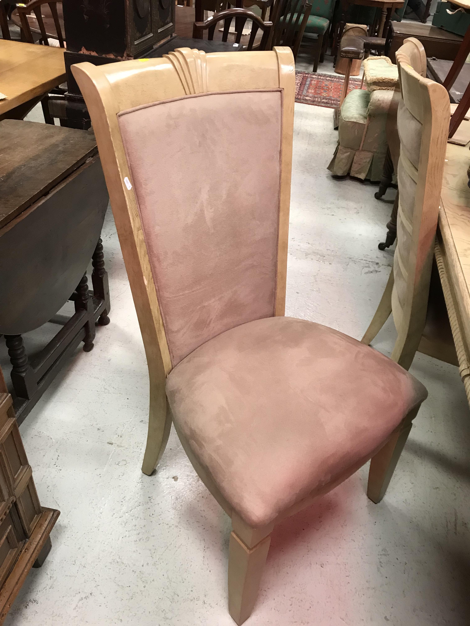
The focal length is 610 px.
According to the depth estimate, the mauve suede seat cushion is 3.9 feet from the camera.
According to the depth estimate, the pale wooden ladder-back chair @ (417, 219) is 4.4 feet from the camera.
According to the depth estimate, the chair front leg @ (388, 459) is 4.6 feet from the camera.
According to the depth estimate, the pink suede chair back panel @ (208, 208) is 4.0 feet from the camera.
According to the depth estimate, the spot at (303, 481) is 3.7 feet from the camera.
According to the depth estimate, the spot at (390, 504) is 5.1 feet from the camera.
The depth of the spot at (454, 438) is 5.7 feet.
